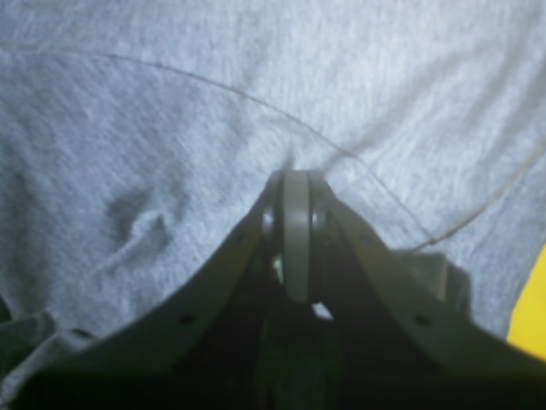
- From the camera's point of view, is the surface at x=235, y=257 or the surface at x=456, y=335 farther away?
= surface at x=235, y=257
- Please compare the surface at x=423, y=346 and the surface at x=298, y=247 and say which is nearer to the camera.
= surface at x=423, y=346
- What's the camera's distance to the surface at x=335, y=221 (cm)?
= 9.1
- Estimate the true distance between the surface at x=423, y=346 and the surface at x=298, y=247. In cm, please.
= 4.8
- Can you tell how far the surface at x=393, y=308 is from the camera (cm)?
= 6.0
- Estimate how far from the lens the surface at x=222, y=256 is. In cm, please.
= 8.0
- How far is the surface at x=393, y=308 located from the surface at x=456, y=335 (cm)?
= 1.2
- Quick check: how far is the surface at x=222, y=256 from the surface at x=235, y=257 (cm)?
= 0.3
